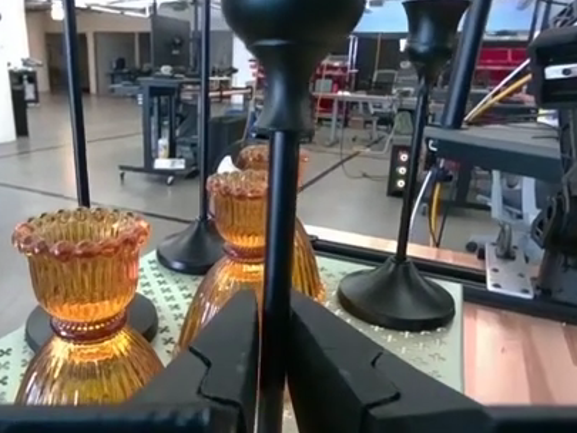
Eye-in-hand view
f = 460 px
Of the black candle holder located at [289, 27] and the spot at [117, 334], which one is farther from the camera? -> spot at [117, 334]
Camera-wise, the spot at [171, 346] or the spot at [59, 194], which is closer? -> spot at [171, 346]
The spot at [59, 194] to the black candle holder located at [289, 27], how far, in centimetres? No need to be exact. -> 415
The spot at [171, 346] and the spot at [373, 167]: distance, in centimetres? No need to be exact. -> 525
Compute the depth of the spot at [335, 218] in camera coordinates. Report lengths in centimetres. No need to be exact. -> 366
